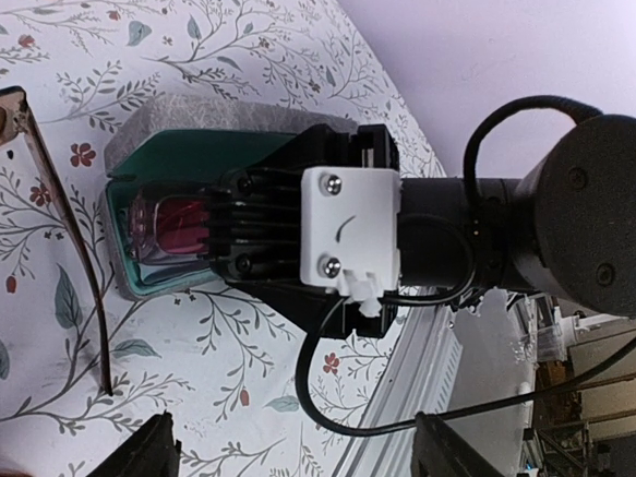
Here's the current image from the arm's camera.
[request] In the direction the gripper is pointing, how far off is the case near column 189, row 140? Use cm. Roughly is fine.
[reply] 10 centimeters
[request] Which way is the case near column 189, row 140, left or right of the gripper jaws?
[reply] left
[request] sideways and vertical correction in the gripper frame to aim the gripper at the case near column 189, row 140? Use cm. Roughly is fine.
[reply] left by 5 centimeters and up by 6 centimeters
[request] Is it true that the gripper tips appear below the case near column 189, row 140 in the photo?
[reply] yes
